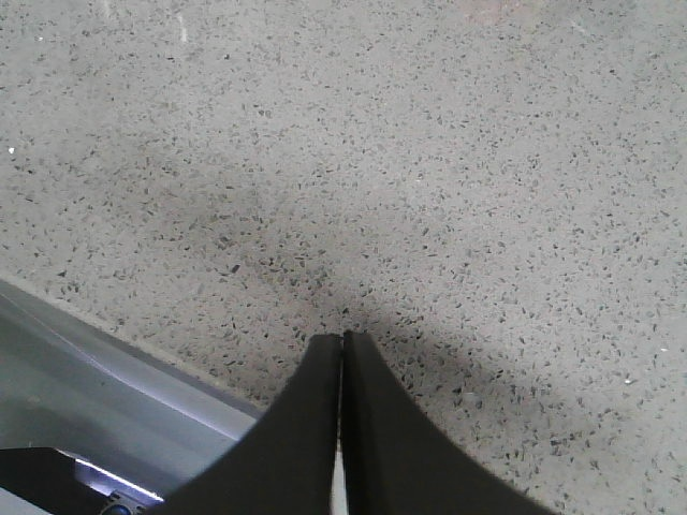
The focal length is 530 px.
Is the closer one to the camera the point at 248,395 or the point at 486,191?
the point at 248,395

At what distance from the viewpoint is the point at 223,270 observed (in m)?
0.208

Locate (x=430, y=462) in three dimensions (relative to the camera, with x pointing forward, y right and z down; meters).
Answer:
(0.065, 0.011, 0.027)

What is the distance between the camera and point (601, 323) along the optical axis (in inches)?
8.30

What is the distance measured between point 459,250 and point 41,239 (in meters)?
0.167

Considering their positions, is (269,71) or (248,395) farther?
(269,71)

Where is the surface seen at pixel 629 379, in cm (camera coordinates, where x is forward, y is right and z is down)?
(20.2, 11.0, 5.1)

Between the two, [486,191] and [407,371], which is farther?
[486,191]

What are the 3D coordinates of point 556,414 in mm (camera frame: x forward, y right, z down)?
(194, 79, 62)

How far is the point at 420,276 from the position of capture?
0.701 feet

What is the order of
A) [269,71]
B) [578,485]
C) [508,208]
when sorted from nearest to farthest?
[578,485], [508,208], [269,71]

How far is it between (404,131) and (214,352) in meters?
0.130

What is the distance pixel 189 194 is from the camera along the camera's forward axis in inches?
8.75

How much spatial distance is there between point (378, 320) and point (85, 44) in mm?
190

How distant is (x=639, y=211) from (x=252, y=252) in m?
0.170

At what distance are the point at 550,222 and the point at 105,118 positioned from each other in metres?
0.200

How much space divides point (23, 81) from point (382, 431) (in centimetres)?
24.5

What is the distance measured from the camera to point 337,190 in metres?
0.229

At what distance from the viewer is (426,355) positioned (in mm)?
199

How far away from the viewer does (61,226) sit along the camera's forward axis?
0.695 ft

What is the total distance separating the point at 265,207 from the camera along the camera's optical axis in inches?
8.74

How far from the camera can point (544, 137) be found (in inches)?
9.86

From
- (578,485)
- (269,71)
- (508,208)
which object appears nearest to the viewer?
(578,485)
